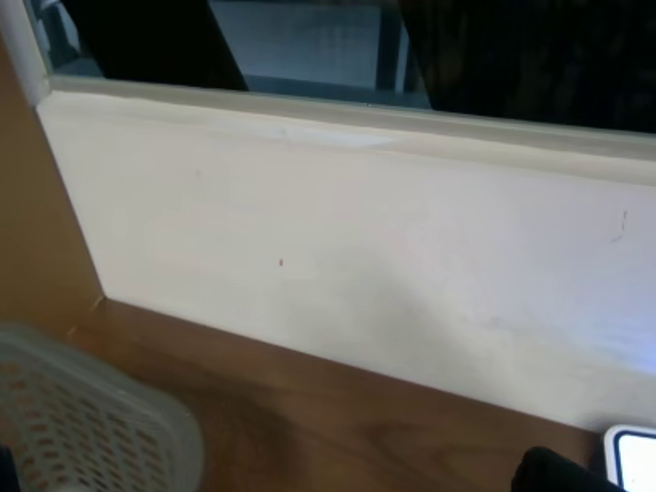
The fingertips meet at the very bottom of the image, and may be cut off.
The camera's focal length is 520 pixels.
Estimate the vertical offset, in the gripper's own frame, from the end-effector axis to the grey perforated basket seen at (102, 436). down by 10.9 in
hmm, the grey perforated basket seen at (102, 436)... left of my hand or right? left
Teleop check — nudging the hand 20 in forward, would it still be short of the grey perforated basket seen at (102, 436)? no
